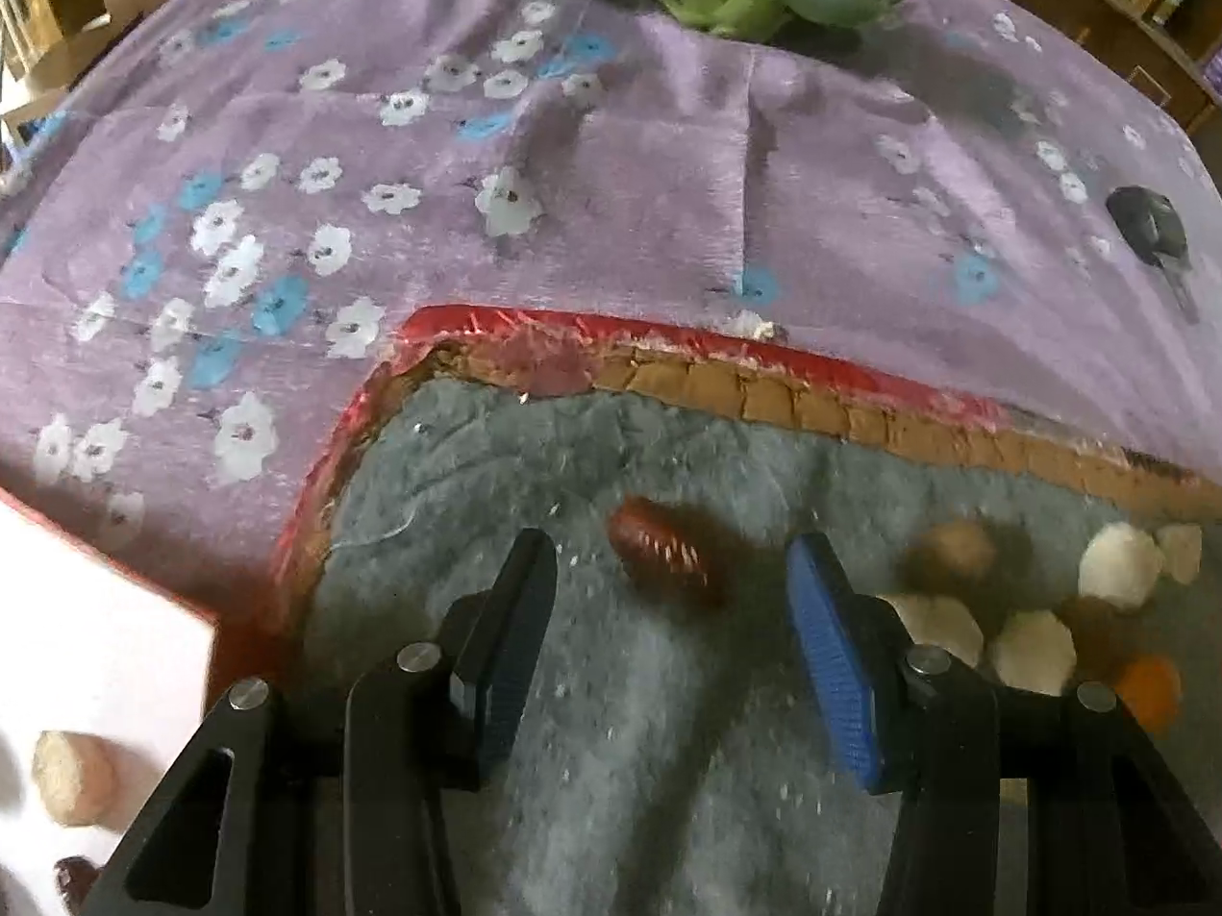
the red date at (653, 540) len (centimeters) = 3.0
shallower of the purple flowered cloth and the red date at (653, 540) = red date
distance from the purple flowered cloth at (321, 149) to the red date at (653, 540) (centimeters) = 18.8
